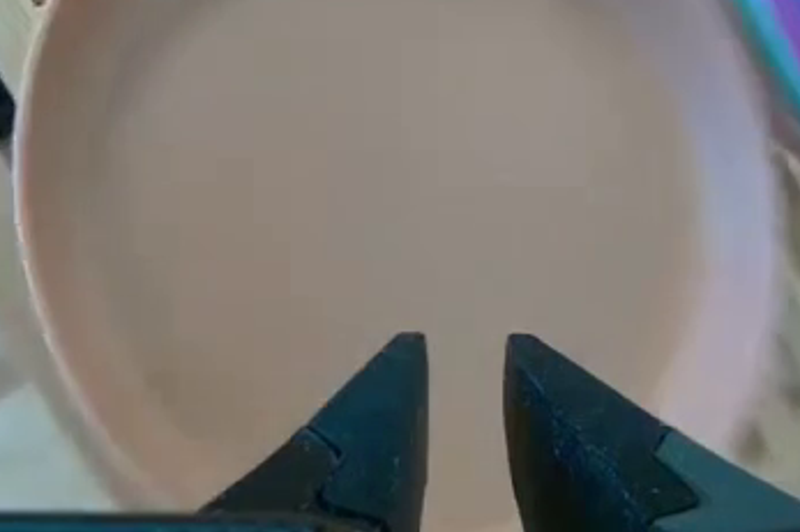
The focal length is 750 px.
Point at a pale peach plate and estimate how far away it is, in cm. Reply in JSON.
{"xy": [388, 120], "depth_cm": 18.9}
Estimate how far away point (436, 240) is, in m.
0.19
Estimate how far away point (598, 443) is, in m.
0.07
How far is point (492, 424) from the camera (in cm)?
18.9
